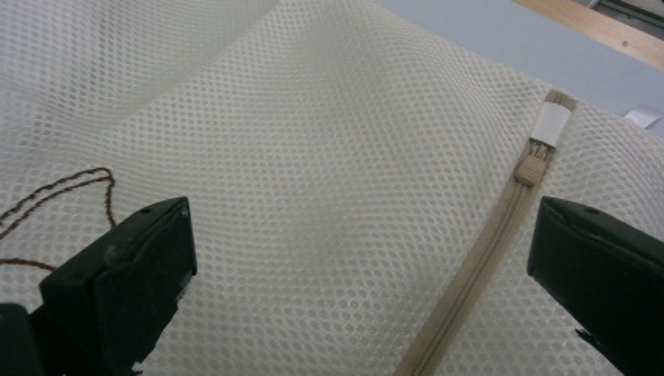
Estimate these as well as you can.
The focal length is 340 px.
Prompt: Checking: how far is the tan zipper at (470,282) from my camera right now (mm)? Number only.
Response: 137

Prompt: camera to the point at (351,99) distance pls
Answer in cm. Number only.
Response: 17.8

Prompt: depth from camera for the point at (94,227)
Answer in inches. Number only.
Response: 5.1

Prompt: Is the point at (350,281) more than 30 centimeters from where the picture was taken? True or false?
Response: False

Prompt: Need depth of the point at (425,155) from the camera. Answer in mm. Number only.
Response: 162

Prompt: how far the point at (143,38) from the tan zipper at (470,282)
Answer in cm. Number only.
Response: 21.1

